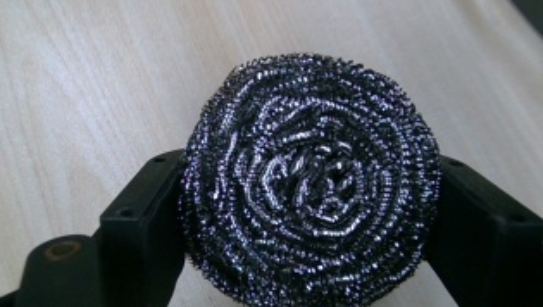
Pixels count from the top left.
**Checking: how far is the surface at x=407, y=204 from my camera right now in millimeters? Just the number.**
67

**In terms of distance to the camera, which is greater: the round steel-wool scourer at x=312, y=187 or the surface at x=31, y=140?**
surface at x=31, y=140

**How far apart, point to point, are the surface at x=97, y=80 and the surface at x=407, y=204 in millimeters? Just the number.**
115

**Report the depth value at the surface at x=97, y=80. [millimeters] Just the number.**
133

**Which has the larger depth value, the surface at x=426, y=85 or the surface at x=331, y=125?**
surface at x=426, y=85

